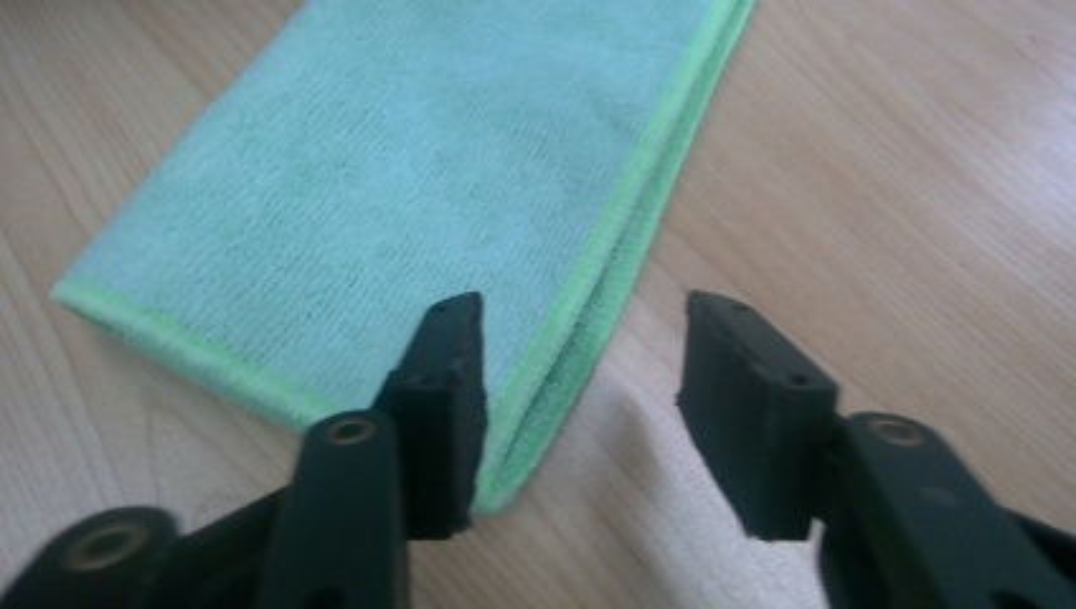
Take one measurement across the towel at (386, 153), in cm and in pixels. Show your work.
Actual span ≈ 13.0 cm
Edge pixels: (232, 84), (637, 267)
Span in pixels = √((637 - 232)² + (267 - 84)²) = 444 px
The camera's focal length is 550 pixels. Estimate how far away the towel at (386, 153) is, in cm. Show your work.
Depth = focal length · actual span / span in pixels = 550 · 13.0 / 444 = 16.1 cm
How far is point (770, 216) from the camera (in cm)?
15.7
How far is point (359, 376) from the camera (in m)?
0.117
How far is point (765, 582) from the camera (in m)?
0.120
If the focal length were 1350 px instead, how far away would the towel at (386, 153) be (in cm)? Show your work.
Depth = focal length · actual span / span in pixels = 1350 · 13.0 / 444 = 39.5 cm
